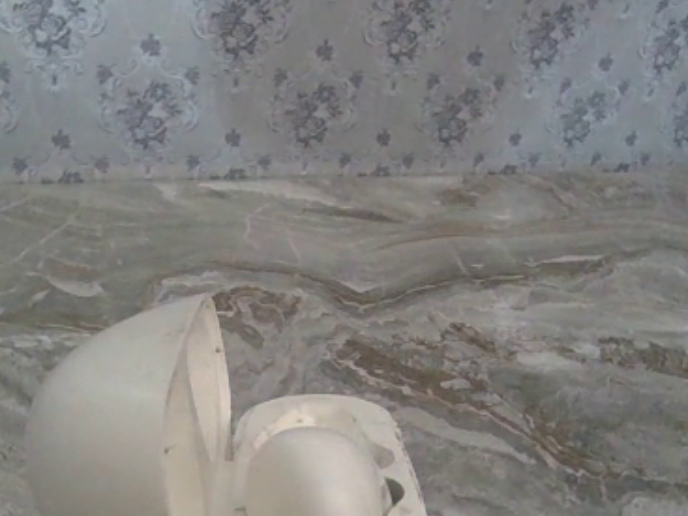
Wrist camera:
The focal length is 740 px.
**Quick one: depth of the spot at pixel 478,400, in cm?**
38.2 cm.

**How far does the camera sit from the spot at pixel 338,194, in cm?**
51.5 cm.

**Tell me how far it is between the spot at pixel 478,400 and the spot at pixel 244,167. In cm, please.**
24.5 cm.

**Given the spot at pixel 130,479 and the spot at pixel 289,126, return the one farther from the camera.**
The spot at pixel 289,126.

